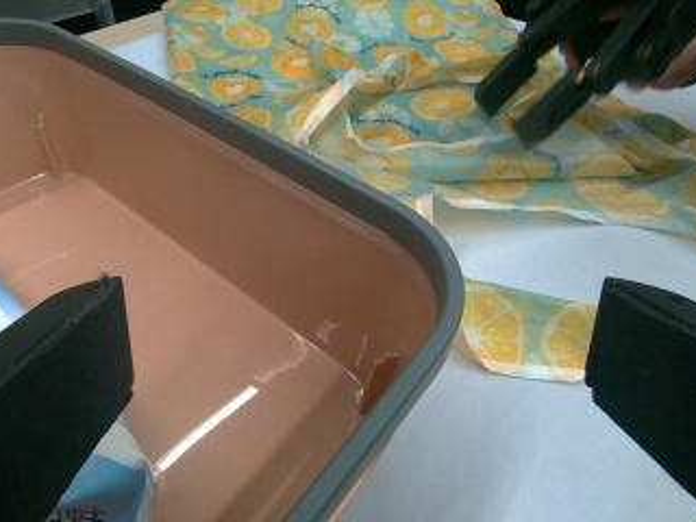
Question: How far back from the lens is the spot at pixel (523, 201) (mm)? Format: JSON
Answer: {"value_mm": 305}

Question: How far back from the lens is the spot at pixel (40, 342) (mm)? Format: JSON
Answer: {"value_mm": 62}

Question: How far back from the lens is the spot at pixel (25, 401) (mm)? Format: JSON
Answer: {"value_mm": 58}

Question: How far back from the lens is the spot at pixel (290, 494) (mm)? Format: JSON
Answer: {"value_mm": 173}

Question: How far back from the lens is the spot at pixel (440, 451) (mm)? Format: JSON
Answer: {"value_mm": 192}

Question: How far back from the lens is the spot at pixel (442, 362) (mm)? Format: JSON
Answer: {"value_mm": 121}

